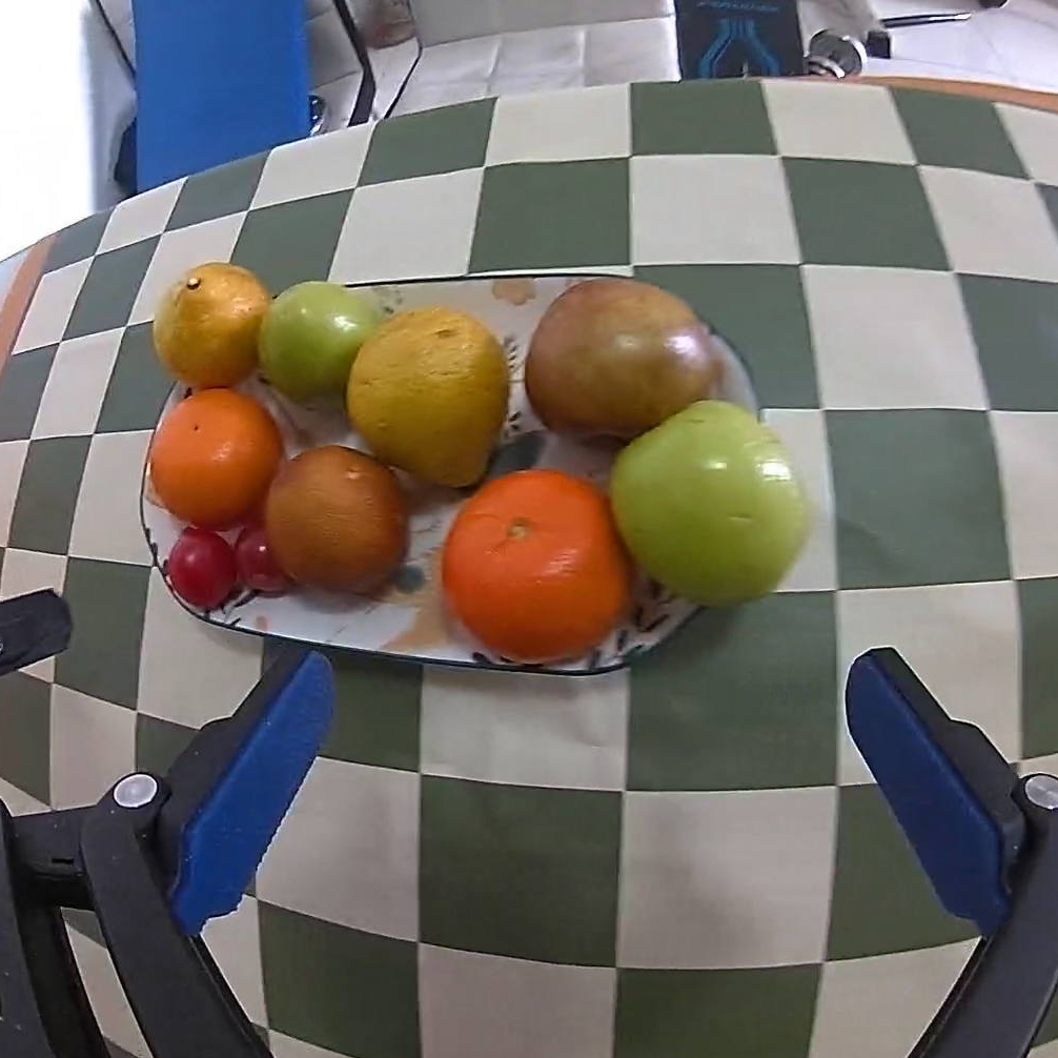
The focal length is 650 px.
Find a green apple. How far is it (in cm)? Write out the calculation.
Location: (706, 493)
Opposite edges: (662, 423), (762, 594)
Span in pixels = sqrt((762 - 662)^2 + (594 - 423)^2) = 198 px
Actual span ≈ 5.7 cm
Depth = focal length * actual span / span in pixels = 650 * 5.7 / 198 = 18.7 cm
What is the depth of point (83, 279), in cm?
35.9
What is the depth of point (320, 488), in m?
0.208
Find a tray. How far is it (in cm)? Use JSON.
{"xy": [408, 622], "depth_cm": 23.1}
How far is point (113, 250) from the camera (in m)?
0.362
